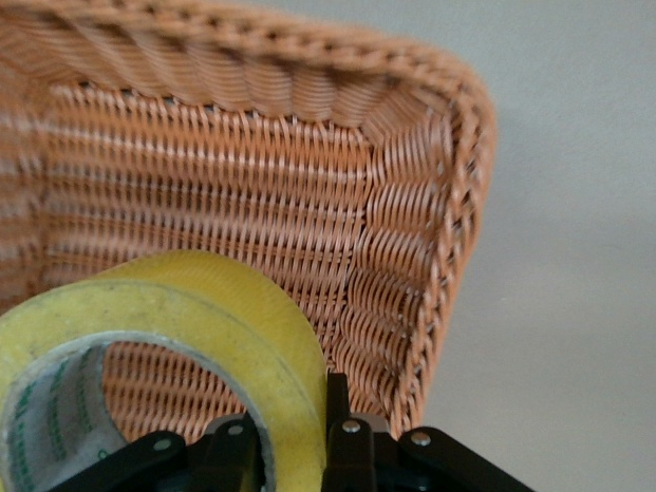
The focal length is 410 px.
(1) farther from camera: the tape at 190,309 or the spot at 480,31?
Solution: the spot at 480,31
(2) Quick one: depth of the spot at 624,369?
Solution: ~10.2 inches
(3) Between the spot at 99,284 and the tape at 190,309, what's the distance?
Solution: ~1.0 inches
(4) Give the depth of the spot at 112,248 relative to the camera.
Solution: ~8.8 inches
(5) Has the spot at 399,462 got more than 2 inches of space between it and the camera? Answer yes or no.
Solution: yes
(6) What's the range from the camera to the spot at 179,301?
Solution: ~4.3 inches
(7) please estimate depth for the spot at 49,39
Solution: ~6.9 inches
